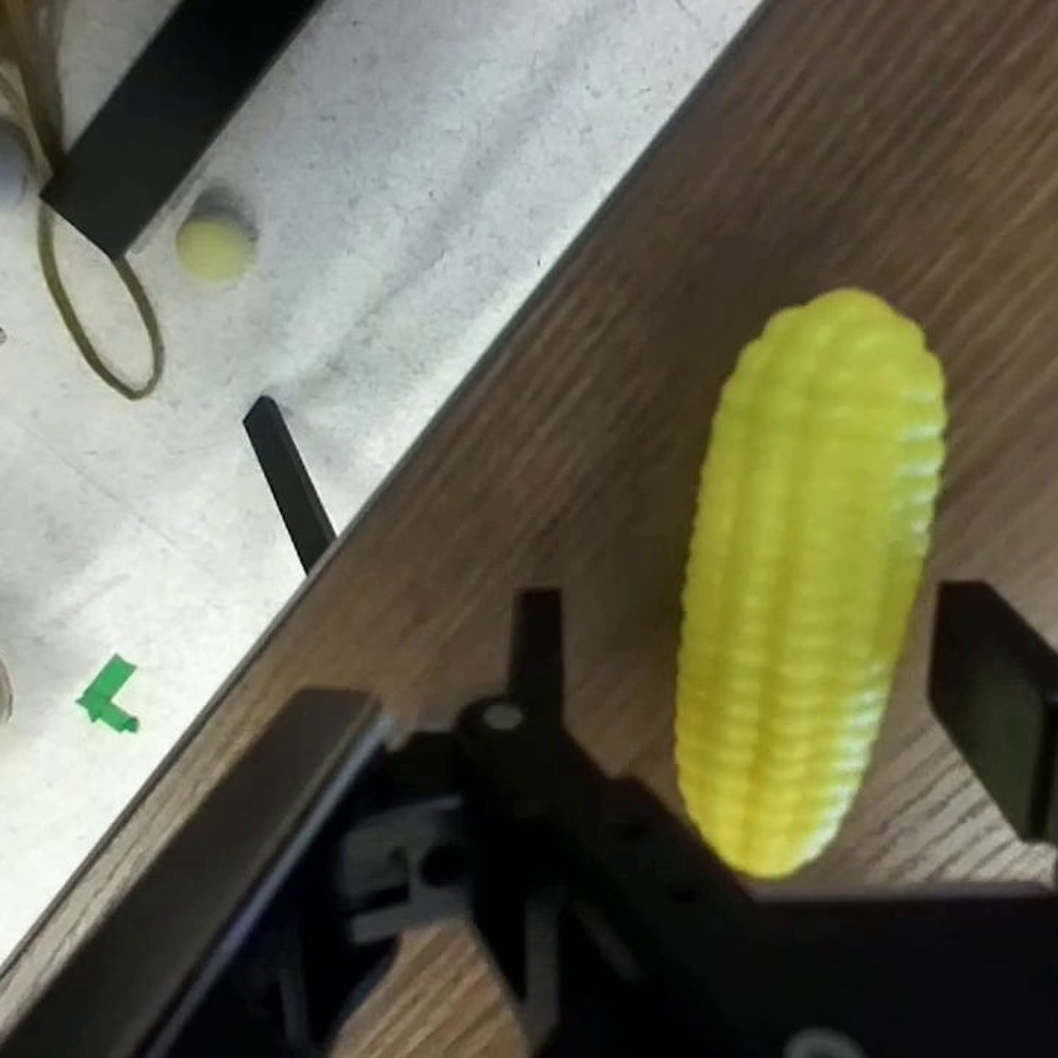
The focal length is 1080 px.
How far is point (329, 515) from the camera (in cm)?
100.3
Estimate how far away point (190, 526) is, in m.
1.005
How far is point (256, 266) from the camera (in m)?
0.905
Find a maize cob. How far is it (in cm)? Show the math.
Location: (820, 475)
Opposite edges: (688, 561), (912, 602)
Span in the image = √((912 - 688)² + (602 - 561)²) = 228 px
Real span ≈ 3.2 cm
Depth = focal length · real span / span in the image = 1080 · 3.2 / 228 = 15.2 cm
